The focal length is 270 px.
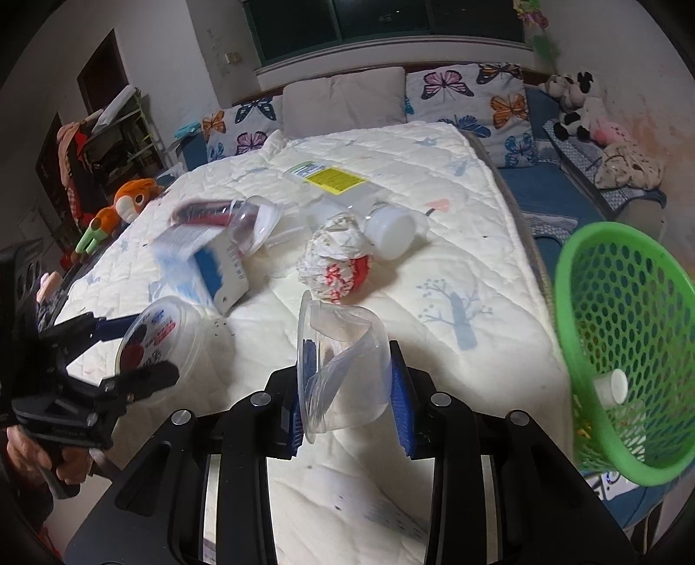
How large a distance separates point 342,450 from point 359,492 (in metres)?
0.027

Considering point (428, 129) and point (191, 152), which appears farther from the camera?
point (191, 152)

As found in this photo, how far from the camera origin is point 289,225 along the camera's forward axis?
0.248 m

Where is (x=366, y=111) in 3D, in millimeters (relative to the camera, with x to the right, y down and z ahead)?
(73, -706, 963)

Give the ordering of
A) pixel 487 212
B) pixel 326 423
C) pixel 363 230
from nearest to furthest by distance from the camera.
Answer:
pixel 326 423
pixel 363 230
pixel 487 212

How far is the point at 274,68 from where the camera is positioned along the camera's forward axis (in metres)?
1.519

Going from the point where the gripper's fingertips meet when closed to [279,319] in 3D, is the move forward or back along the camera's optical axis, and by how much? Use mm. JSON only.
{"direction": "forward", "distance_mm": 74}

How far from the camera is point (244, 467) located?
0.158 ft

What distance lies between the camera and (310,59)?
4.720 feet

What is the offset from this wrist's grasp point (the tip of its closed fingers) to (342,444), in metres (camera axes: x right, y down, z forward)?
(-0.005, 0.056, 0.001)

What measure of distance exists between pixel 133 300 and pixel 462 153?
1.716 feet

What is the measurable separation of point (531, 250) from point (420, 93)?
1.008 m

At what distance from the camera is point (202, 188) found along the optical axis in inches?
19.53

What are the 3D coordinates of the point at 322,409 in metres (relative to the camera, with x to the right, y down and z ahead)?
(-0.010, 0.047, 0.090)

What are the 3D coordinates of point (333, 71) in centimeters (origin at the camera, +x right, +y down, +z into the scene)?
(-11.1, -148.1, 148.3)

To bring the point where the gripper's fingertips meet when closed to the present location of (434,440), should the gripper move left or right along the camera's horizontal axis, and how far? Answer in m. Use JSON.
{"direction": "right", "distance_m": 0.024}

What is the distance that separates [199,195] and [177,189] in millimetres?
184

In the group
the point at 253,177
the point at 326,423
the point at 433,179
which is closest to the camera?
the point at 326,423

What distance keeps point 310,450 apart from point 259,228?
19.6 cm

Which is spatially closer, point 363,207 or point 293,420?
point 293,420

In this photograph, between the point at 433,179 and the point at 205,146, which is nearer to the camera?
the point at 433,179

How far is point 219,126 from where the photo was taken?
110.8 centimetres

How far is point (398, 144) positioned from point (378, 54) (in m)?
1.603

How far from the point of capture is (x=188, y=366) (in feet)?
0.477

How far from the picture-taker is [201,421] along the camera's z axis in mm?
67

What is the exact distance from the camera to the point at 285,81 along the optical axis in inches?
62.52

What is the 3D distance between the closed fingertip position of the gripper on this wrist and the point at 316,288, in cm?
7.2
